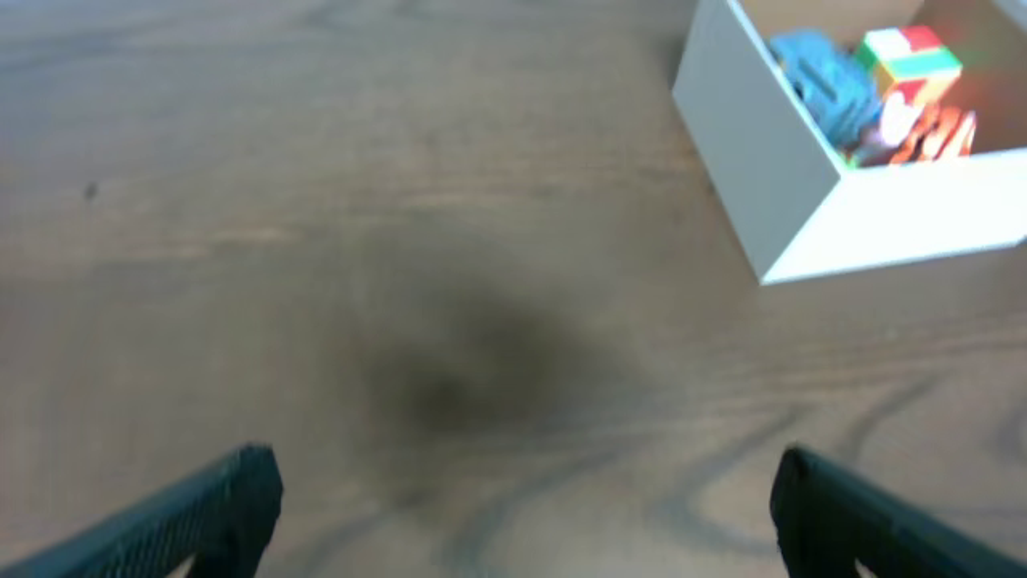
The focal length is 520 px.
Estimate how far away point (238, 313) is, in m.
0.327
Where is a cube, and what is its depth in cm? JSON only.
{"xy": [904, 55], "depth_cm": 36.4}
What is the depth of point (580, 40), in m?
0.456
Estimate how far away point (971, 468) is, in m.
0.278
